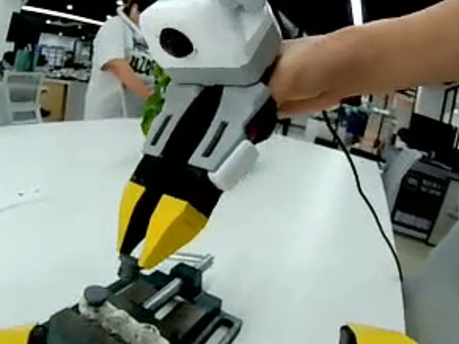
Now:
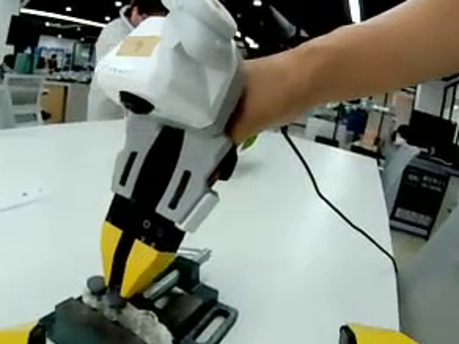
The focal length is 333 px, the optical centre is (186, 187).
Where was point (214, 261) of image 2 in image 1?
[216, 268]
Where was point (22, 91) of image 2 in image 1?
[21, 89]
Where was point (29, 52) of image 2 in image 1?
[29, 50]
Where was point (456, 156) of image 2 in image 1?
[456, 160]
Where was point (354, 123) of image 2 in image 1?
[354, 125]
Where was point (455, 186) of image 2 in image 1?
[455, 190]
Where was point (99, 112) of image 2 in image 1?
[98, 110]
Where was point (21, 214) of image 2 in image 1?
[16, 215]
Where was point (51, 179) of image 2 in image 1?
[48, 179]
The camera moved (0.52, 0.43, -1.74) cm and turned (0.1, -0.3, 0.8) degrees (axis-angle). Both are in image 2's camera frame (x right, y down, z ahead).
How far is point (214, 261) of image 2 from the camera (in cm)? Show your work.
Match in image 1: (216, 268)
Lens distortion: small
Corrected for the turn = (216, 268) rotated by (-0.1, 0.3, -0.8) degrees = (219, 268)
Parallax in y = 268 - 261 = 7 px, too small to triangulate
Depth by eye ~ 44.0 cm
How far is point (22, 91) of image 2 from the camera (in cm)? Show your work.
Match in image 1: (21, 89)
Lens distortion: too large to triangulate
Depth by eye ~ 283.2 cm
